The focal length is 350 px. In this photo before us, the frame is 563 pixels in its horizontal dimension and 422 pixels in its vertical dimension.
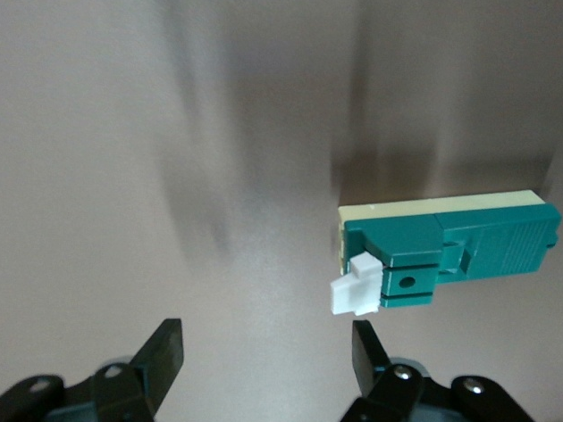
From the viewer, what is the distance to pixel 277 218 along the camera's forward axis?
212 mm

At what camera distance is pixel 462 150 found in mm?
191

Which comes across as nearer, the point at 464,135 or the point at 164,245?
the point at 464,135

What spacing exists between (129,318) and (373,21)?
25.1 cm

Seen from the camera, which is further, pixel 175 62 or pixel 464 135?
pixel 464 135

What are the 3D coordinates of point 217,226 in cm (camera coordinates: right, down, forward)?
(-3.9, 0.9, 21.4)

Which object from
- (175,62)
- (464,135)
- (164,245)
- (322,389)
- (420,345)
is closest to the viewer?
(175,62)

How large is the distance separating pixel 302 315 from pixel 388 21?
199 mm

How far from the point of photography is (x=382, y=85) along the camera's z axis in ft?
0.559

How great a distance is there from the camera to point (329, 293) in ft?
0.820

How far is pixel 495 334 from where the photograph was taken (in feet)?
0.930

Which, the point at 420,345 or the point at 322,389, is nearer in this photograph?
the point at 420,345

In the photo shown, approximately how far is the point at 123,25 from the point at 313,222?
14.1 centimetres

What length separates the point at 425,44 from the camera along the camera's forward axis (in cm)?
16.0

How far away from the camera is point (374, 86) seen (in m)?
0.171

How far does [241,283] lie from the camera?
0.242m

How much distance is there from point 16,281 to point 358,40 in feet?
0.863

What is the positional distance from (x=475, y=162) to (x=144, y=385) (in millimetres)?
196

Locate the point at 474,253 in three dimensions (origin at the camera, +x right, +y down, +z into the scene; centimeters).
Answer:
(11.0, 2.4, 19.5)

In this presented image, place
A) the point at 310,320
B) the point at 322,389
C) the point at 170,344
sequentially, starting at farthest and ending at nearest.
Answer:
the point at 322,389
the point at 310,320
the point at 170,344

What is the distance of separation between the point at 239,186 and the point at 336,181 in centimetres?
5.6

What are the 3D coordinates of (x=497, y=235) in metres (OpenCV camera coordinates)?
(0.119, 0.013, 0.188)

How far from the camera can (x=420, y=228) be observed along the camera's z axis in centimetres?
18.6
